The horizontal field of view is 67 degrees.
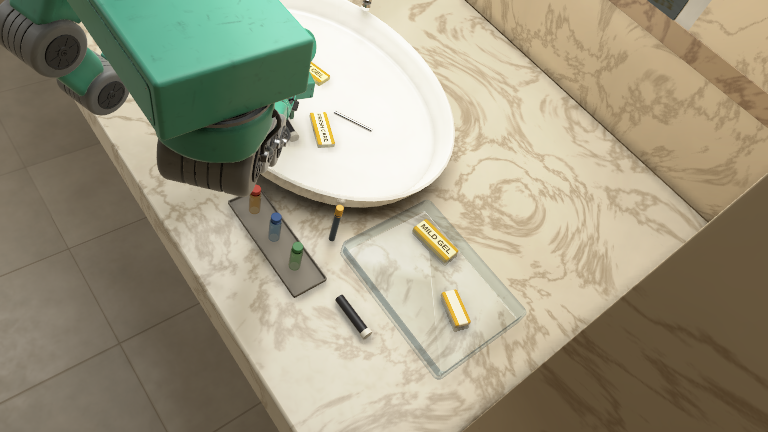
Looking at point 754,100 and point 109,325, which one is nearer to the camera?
point 754,100

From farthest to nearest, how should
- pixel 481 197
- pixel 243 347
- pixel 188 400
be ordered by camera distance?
pixel 188 400 → pixel 481 197 → pixel 243 347

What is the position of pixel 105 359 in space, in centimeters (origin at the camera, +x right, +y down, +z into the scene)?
(-96.4, 49.7, 200.0)

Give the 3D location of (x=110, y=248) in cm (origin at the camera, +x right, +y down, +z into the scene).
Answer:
(-106.0, 12.6, 223.9)

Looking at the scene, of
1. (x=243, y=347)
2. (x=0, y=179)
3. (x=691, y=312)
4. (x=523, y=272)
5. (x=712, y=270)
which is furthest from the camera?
(x=0, y=179)

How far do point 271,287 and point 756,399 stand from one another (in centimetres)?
97.6

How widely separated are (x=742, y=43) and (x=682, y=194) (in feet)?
1.563

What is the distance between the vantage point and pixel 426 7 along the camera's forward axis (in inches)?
80.93

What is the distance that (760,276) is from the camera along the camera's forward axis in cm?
47.3

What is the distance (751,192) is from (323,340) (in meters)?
0.950

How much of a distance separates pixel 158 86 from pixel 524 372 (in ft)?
3.454

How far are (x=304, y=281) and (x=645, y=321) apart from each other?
0.861 m

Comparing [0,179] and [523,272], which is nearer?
[523,272]

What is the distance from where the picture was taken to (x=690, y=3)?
5.010 feet

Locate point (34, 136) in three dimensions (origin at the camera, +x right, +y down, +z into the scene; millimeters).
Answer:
(-1487, -338, 2457)

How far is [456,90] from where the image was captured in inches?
72.05

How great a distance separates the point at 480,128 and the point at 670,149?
57.3 centimetres

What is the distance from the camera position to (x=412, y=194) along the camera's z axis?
60.82 inches

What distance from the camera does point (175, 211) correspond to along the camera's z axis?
135.8 cm

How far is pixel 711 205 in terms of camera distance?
170.6cm

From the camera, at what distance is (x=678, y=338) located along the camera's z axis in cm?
56.3

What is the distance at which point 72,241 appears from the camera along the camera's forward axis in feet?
7.290

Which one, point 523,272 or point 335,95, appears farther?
point 335,95
